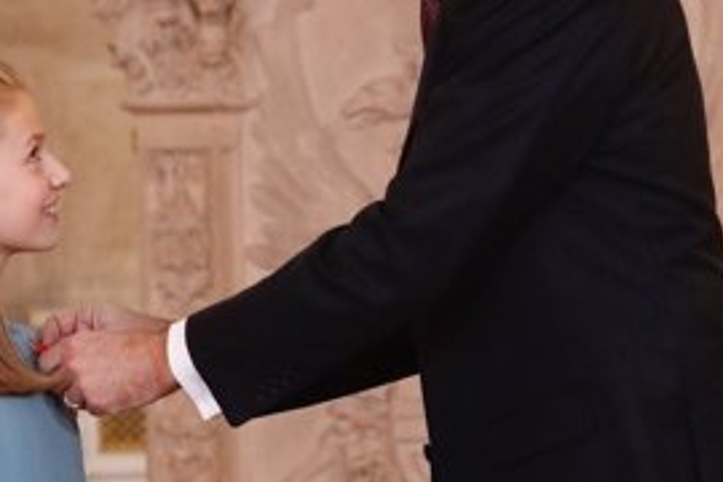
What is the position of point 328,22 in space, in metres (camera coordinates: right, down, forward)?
(-0.06, -0.39, 8.29)

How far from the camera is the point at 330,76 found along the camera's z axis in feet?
27.2

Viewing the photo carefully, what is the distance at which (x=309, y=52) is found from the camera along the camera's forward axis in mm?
8292

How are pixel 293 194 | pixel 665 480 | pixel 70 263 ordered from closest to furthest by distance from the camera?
pixel 665 480 < pixel 293 194 < pixel 70 263

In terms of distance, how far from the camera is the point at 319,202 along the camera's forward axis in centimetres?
826

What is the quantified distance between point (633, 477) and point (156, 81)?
11.7ft

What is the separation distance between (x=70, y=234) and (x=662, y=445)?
6465mm

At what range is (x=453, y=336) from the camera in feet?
16.4

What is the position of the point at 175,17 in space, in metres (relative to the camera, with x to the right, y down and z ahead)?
(-0.33, -0.40, 8.26)

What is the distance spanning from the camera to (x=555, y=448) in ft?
15.9

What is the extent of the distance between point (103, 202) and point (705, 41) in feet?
10.4

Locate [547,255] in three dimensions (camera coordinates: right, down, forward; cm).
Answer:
(20, 2, 490)

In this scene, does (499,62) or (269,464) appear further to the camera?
(269,464)

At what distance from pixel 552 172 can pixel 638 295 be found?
16 cm

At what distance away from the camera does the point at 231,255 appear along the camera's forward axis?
326 inches

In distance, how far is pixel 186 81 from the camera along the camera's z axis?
827 centimetres

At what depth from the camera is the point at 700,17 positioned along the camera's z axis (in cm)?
834

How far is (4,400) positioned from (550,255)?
1.98 feet

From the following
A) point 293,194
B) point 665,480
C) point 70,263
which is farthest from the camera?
point 70,263

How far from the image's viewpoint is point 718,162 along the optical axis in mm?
8350

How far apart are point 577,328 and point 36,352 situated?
0.71 metres

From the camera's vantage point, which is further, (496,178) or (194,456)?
(194,456)

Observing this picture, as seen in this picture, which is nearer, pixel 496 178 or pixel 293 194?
pixel 496 178
